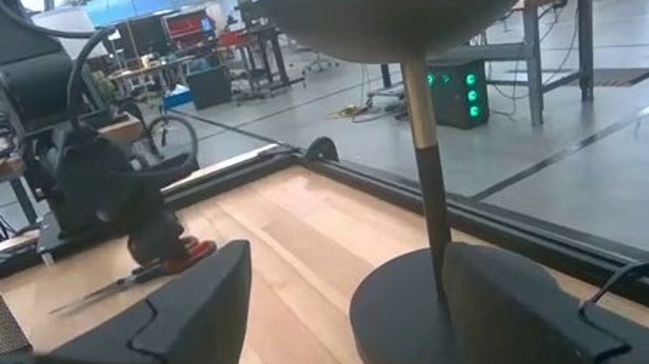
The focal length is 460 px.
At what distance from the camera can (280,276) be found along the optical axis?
0.493m

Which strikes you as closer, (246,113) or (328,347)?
(328,347)

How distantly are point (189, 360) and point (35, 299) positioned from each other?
0.628 metres

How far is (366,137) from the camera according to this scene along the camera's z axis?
352.0 centimetres

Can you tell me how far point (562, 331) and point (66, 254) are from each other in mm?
752

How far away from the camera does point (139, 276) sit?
557mm

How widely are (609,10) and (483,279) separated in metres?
6.133

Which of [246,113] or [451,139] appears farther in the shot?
[246,113]

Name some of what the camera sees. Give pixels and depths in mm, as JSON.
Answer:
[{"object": "blades", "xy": [90, 297], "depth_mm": 542}]

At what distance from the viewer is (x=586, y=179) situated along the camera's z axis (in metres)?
2.388

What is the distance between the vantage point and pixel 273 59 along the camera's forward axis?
576.6 centimetres

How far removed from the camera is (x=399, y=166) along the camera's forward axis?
111.50 inches

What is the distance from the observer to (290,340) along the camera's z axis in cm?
38.9

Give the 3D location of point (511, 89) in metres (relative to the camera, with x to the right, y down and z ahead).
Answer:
(1.536, -0.765, 3.881)

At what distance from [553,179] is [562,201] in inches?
10.92

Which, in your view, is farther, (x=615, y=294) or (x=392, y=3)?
(x=615, y=294)

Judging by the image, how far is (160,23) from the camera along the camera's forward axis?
16.099 feet

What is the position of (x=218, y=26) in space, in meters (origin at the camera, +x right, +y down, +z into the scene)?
(-1.221, -1.781, 5.295)
